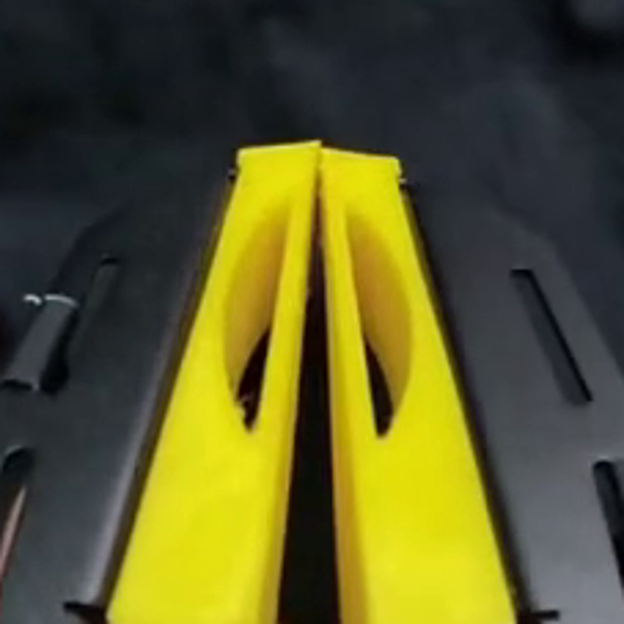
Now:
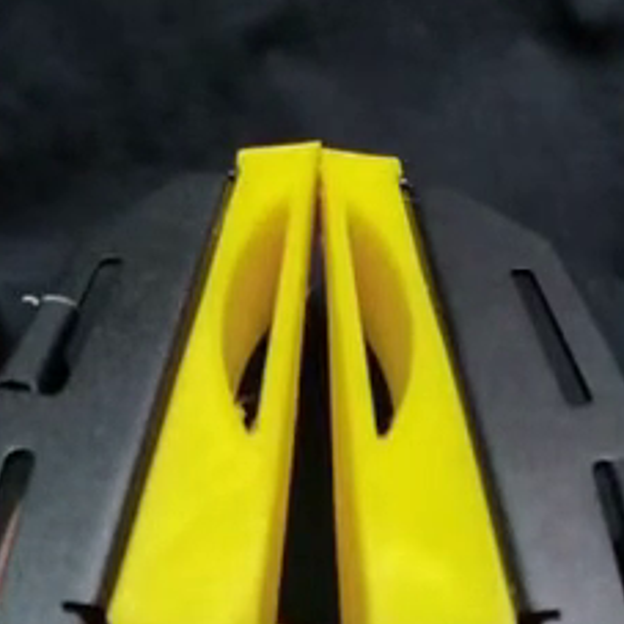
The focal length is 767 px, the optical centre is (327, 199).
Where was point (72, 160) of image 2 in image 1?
[47, 117]
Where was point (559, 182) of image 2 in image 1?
[543, 187]
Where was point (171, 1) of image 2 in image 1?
out of view
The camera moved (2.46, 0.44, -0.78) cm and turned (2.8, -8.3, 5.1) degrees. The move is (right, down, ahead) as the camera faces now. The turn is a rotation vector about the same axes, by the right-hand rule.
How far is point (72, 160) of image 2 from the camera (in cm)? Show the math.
Same point in image 1: (47, 117)
Lens distortion: too large to triangulate
Depth: about 19.9 cm
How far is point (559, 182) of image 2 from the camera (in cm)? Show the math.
Same point in image 1: (543, 187)
Lens distortion: small
Without the rotation = (543, 187) rotated by (-2.8, 8.3, -5.1) degrees = (668, 200)
Shift in x = 668 - 559 = 109 px
Pixels from centre = 668 - 327 = 341 px
Depth = (focal length * move right - pixels from centre * move ahead) / shift = (767 * 2.46 - 341 * (-0.78)) / 109 = (1886.82 - (-265.98)) / 109 = 2152.8 / 109 = 19.8 cm
